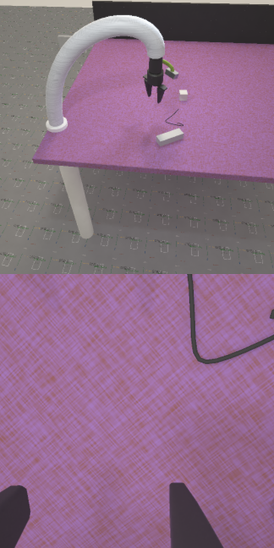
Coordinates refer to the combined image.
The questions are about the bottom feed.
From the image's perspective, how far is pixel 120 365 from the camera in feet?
0.724

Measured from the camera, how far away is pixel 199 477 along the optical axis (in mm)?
229

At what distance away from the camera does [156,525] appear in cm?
24.4

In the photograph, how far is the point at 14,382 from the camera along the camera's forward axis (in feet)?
0.784

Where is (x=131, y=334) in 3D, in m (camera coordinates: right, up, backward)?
(-0.004, 0.052, -0.215)

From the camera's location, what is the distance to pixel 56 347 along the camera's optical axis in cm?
22.7

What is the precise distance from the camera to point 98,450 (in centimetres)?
23.9

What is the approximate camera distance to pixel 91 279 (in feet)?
0.693

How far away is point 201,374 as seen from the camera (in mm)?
211

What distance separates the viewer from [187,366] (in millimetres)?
212
